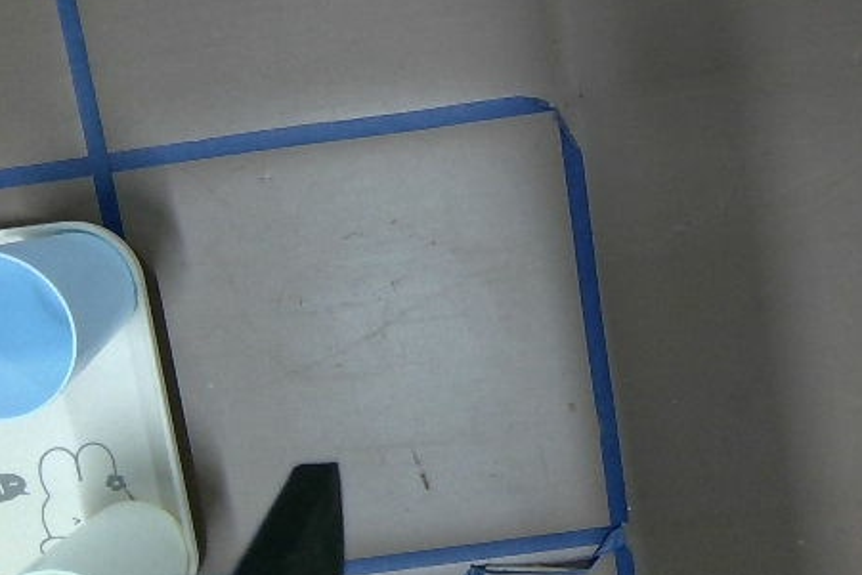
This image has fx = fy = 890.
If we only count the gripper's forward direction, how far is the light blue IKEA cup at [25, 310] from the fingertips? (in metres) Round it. 0.28 metres
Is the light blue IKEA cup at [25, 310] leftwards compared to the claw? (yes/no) yes
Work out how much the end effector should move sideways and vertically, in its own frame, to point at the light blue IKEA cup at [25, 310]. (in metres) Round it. left 0.28 metres and down 0.05 metres
